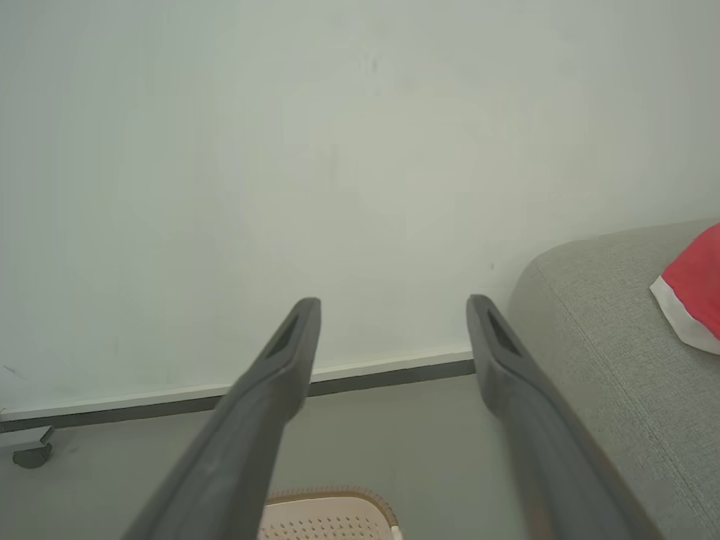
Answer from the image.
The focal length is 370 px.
pixel x=8, y=508 depth beyond pixel x=244, y=409 (inches) ... 26
farther object (pixel x=654, y=394 | pixel x=81, y=167) ... pixel x=81, y=167
measured distance pixel x=212, y=241 to pixel x=600, y=251 (inches) ... 24
